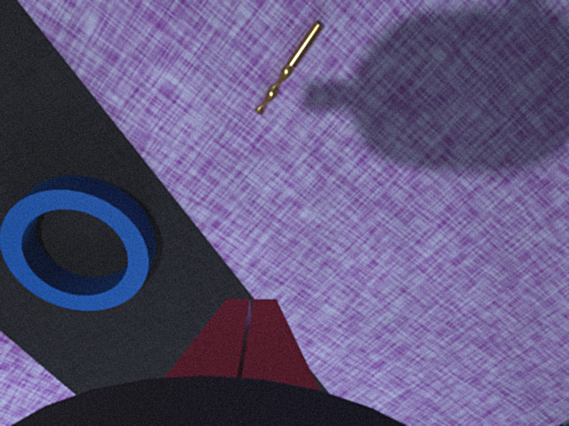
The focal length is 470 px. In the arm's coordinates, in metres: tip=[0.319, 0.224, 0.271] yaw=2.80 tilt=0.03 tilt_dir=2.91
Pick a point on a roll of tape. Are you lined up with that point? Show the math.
Roll of tape: pixel (58, 278)
Going straight down, the gripper lands at: (266, 94)
Offset right in the picture: about -0.167 m
Offset up in the picture: about -0.140 m
Picture right, in the arm's axes = (cos(yaw), sin(yaw)) = (cos(2.80), sin(2.80)) = (-0.942, 0.335)
Picture up, in the arm's axes = (-sin(yaw), cos(yaw)) = (-0.335, -0.942)
Move = offset right * picture right + offset up * picture up = -0.167 * (-0.942, 0.335) + (-0.140) * (-0.335, -0.942) = (0.204, 0.076) m
Goal = tip + move = (0.319, 0.224) + (0.204, 0.076) = (0.523, 0.300) m
Length of the move = sqrt(0.204^2 + 0.076^2) = 0.218 m
Lined up (within 0.02 m)? 0.218 >= 0.02, so no
